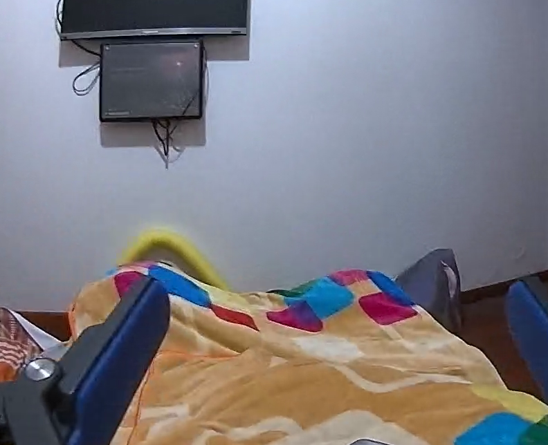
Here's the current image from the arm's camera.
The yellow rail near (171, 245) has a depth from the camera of 1.60 metres.
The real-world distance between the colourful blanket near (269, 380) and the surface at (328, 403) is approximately 0.09 metres.
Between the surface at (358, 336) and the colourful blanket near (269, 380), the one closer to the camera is the colourful blanket near (269, 380).
